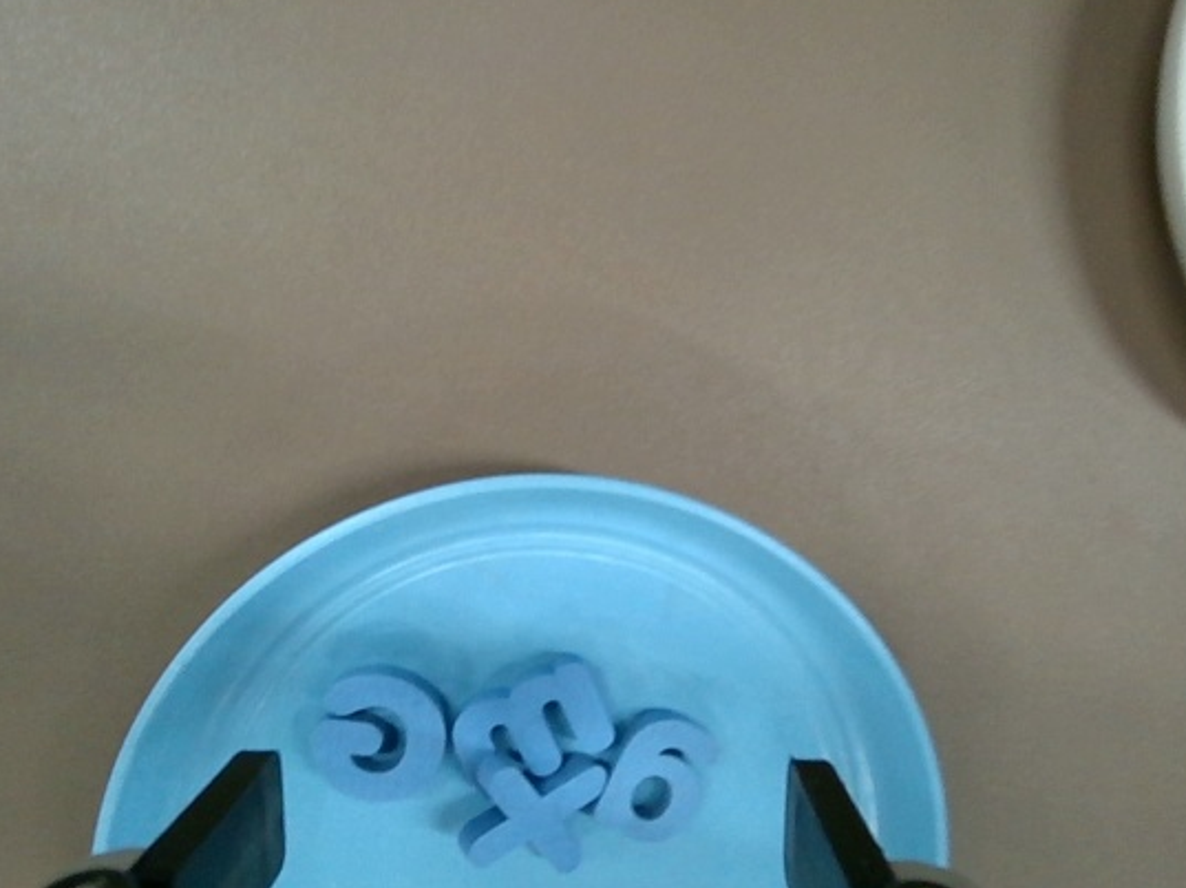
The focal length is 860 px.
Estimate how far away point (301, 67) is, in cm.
19.4
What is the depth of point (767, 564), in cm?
19.5
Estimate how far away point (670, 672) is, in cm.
21.3
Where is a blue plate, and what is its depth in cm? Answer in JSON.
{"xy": [458, 582], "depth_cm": 20.1}
